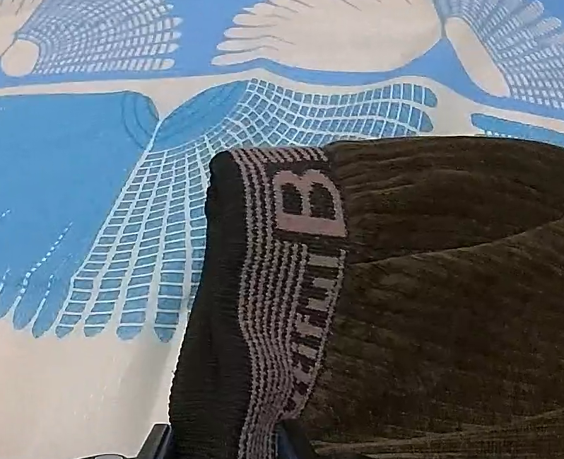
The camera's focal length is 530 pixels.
Between the point at (245,71) and the pants located at (525,329), how far is it?
Approximately 20.3 cm.
i need the depth for the pants located at (525,329)
16.8 cm, roughly.
Which is at less depth: the point at (302,111) or the point at (27,46)?
That's the point at (302,111).
